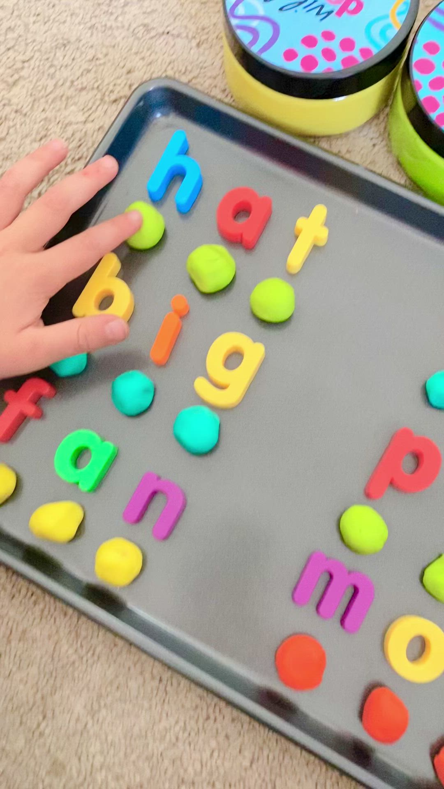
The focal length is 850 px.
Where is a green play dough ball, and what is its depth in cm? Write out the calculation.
Pixel: (211, 267)
Edge pixels: (203, 245), (218, 289)
Size in pixels = sqrt((218 - 203)^2 + (289 - 245)^2) = 46 px
Actual size: about 2.3 cm
Depth = focal length * actual size / size in pixels = 850 * 2.3 / 46 = 42.5 cm
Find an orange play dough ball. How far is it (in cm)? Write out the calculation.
Pixel: (300, 662)
Edge pixels: (296, 634), (304, 690)
Size in pixels = sqrt((304 - 296)^2 + (690 - 634)^2) = 57 px
Actual size: about 2.5 cm
Depth = focal length * actual size / size in pixels = 850 * 2.5 / 57 = 37.3 cm
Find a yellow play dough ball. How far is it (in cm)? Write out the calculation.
Pixel: (57, 521)
Edge pixels: (29, 528), (84, 513)
Size in pixels = sqrt((84 - 29)^2 + (528 - 513)^2) = 57 px
Actual size: about 2.6 cm
Depth = focal length * actual size / size in pixels = 850 * 2.6 / 57 = 38.8 cm
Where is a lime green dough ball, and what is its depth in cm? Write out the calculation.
Pixel: (363, 529)
Edge pixels: (348, 509), (379, 550)
Size in pixels = sqrt((379 - 348)^2 + (550 - 509)^2) = 51 px
Actual size: about 2.4 cm
Depth = focal length * actual size / size in pixels = 850 * 2.4 / 51 = 40.0 cm
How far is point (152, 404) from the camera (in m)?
0.420
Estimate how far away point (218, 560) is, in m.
0.404
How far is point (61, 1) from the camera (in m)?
0.511
